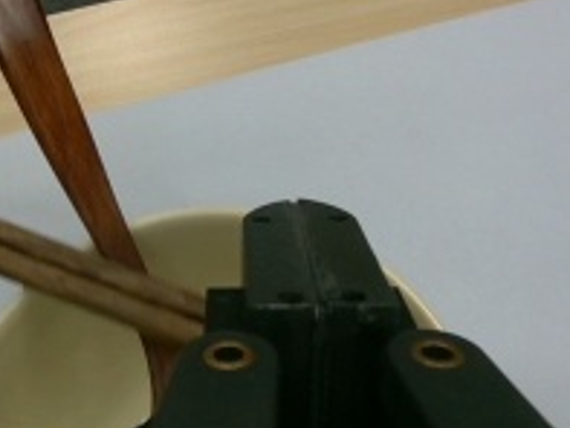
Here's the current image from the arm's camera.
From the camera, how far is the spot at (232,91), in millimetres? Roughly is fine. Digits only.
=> 284
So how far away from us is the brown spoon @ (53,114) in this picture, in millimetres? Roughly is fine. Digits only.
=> 155
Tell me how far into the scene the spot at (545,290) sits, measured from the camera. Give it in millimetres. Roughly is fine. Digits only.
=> 234
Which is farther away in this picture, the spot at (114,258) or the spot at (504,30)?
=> spot at (504,30)
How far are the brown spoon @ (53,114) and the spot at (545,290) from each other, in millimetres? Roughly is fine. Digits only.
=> 180
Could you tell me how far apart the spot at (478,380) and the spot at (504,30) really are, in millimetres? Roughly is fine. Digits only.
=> 275
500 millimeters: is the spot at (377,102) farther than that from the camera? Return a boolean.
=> false
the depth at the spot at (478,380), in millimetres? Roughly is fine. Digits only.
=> 68
